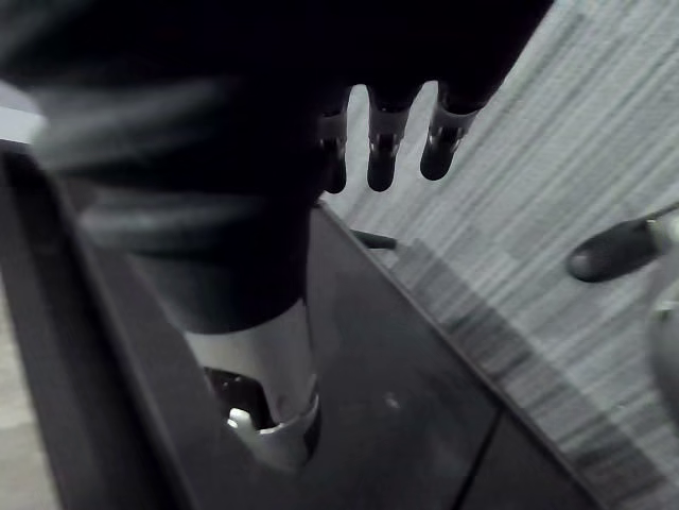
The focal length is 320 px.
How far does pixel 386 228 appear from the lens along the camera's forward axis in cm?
69.0

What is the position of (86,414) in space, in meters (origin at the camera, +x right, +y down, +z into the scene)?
(-0.115, 0.070, 0.150)

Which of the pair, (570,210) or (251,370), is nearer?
(251,370)

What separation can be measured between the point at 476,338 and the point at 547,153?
13.11 inches

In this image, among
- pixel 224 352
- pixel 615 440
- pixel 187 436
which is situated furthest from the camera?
pixel 615 440

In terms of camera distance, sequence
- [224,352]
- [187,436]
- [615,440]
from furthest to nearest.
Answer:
1. [615,440]
2. [187,436]
3. [224,352]

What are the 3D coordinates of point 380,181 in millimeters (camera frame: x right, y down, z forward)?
(28, -48, 181)

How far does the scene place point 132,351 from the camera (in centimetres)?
18.6

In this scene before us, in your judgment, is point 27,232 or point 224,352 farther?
point 27,232

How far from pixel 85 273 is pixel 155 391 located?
3.69 inches

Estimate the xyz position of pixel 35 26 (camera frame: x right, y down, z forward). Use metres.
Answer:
(-0.034, -0.028, 0.036)

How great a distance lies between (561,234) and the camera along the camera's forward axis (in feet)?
1.687

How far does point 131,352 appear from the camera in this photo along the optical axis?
0.185 metres

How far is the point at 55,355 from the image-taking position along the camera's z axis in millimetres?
162

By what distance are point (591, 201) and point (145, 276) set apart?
0.620m

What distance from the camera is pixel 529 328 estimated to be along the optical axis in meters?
0.539

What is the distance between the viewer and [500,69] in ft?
0.244

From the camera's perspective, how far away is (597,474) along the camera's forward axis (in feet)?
1.608

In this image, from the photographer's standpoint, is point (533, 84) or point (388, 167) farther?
point (533, 84)

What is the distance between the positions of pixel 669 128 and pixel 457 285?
366 millimetres

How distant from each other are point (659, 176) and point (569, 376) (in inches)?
12.57

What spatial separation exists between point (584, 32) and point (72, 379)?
736 millimetres

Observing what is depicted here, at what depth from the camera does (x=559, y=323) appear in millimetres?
516
